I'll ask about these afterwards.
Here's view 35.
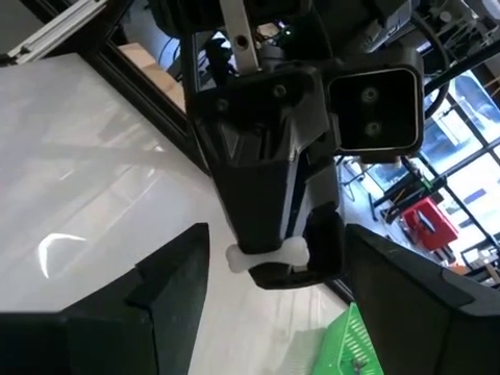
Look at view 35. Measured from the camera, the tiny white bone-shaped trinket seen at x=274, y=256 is 10.3 centimeters away.
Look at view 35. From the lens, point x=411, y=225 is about 439.3 centimeters away.
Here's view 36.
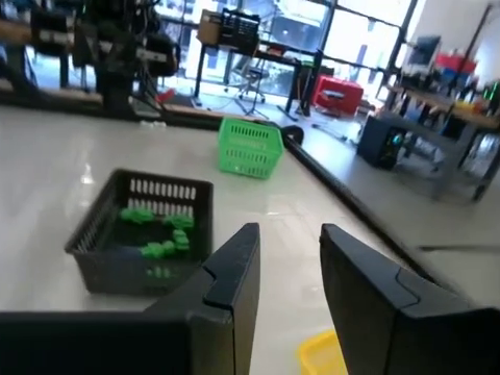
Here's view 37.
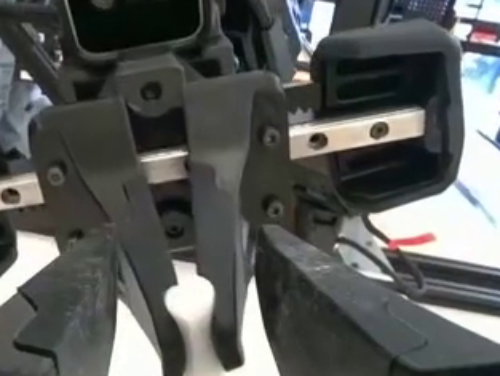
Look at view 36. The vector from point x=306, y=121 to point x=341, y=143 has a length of 55.3 centimeters.
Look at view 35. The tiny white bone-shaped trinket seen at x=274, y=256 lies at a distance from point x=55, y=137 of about 36.5 centimeters.
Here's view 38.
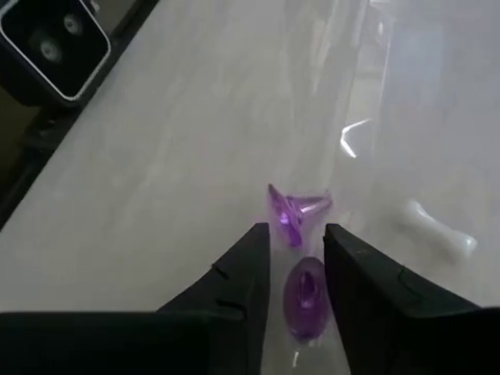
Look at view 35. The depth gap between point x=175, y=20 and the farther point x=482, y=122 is 359.2 centimeters.
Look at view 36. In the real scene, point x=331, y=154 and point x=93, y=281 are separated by 337.4 centimeters, point to point.
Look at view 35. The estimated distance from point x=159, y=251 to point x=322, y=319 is 52.8 centimeters.
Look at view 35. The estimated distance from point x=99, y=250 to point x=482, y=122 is 445.4 centimeters.
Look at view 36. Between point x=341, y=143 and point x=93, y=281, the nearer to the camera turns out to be point x=93, y=281.
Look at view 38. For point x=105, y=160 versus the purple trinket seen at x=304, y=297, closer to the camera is the purple trinket seen at x=304, y=297.
